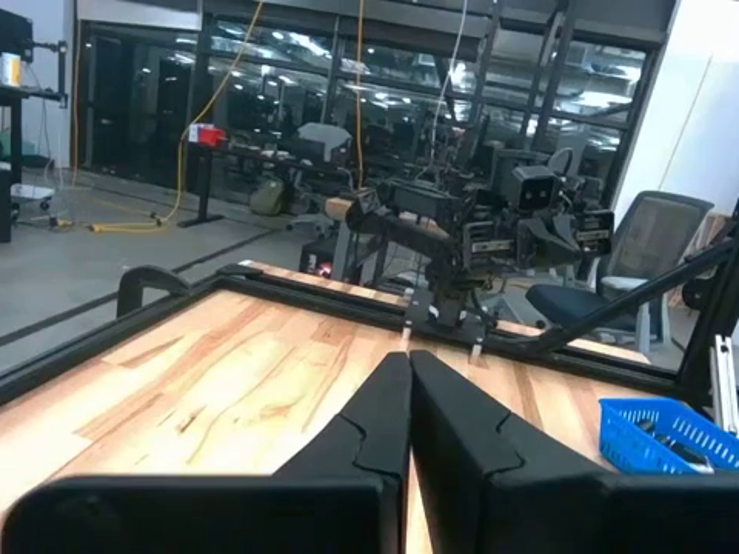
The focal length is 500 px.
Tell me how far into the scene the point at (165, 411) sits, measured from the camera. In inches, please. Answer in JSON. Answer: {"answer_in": 18.5}
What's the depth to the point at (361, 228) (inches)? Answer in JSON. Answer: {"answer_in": 35.6}
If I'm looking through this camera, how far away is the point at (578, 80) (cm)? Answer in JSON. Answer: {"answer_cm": 448.7}
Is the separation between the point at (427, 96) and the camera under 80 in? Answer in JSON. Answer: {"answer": false}
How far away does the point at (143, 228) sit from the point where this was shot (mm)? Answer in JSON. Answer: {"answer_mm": 4221}
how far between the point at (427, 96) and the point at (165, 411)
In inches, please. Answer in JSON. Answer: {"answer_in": 184.5}
